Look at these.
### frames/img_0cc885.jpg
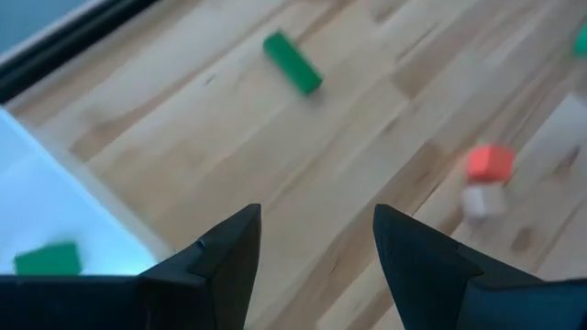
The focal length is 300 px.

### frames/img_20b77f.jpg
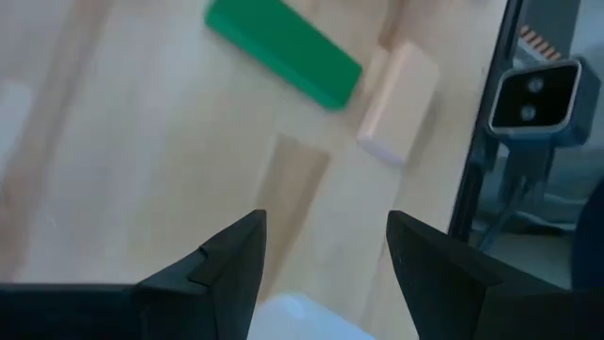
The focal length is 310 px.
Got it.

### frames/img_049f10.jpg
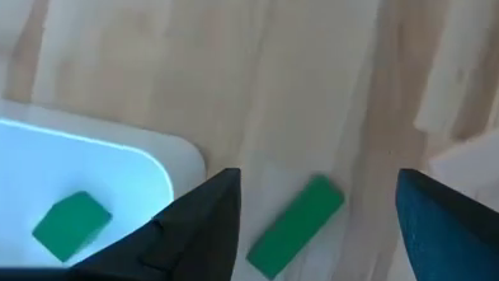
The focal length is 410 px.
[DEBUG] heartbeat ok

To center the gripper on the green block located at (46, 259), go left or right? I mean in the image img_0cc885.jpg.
Left.
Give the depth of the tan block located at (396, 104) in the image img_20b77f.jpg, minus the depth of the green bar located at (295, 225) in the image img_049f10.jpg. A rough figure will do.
-103 mm.
